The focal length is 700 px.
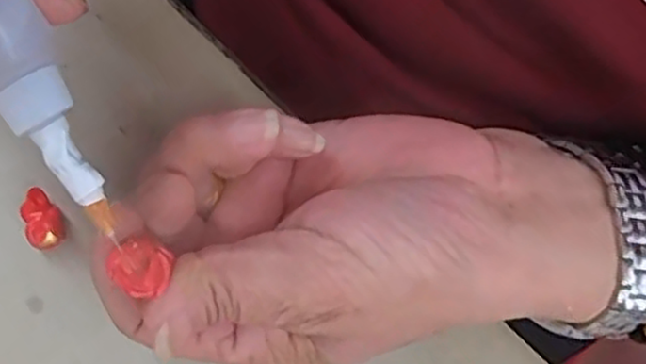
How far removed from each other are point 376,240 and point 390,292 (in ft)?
0.046

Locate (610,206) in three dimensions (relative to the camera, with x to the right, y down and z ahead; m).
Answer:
(0.081, 0.006, 0.230)

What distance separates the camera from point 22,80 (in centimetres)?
14.5

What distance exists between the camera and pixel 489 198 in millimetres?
211

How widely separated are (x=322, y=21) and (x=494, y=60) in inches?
3.05

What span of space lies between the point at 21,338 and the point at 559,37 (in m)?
0.199

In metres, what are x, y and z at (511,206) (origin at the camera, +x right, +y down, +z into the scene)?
(0.051, 0.006, 0.215)

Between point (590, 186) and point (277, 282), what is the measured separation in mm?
103

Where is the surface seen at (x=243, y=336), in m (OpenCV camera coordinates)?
(-0.024, 0.044, 0.205)

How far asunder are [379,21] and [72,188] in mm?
156

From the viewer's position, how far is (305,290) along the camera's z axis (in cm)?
19.2

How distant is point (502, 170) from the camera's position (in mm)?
222

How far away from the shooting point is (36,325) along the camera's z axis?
23.5 cm

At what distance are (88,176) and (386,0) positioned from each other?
149 mm

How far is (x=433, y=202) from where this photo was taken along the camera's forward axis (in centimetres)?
20.3

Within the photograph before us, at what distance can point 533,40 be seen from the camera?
0.758ft

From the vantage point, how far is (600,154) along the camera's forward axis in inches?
9.46

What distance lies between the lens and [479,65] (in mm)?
255
